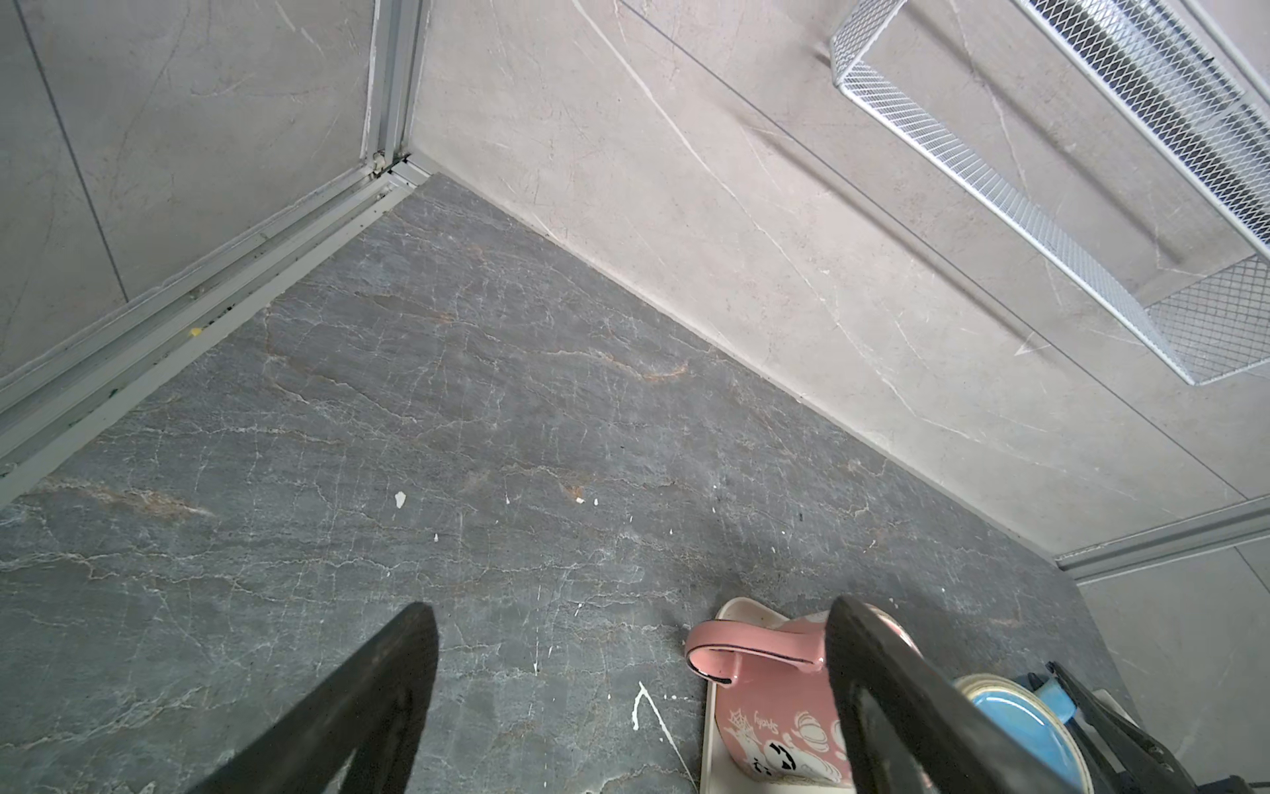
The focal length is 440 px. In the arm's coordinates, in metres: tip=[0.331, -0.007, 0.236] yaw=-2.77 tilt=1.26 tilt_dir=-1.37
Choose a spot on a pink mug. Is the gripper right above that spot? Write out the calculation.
Pink mug: at (778, 723)
Spot straight below the gripper: (436, 748)
Offset right in the picture ~ 0.187 m
Offset up in the picture ~ 0.013 m
Picture right, in the arm's axes = (cos(yaw), sin(yaw)) = (cos(-2.77), sin(-2.77)) = (-0.932, -0.363)
Picture up, in the arm's axes = (-sin(yaw), cos(yaw)) = (0.363, -0.932)
Move = offset right * picture right + offset up * picture up = 0.187 * (-0.932, -0.363) + 0.013 * (0.363, -0.932) = (-0.170, -0.080) m
Goal = tip + move = (0.331, -0.007) + (-0.170, -0.080) = (0.161, -0.087) m
Length of the move = sqrt((-0.170)**2 + (-0.080)**2) = 0.188 m
Lined up (within 0.02 m)? 0.188 >= 0.02, so no
